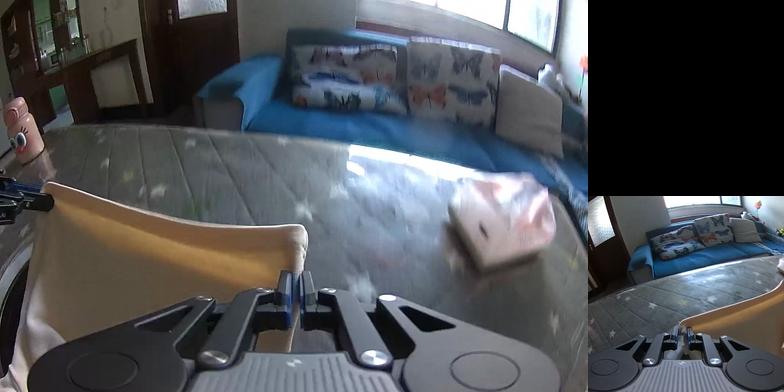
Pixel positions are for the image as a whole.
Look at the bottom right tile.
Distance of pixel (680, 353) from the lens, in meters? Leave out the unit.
0.184
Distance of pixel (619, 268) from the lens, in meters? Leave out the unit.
1.728
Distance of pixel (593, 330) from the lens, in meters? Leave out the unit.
0.247
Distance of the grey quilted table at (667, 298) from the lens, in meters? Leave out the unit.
0.299
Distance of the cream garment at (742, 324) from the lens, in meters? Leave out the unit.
0.149
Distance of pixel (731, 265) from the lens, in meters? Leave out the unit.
0.382
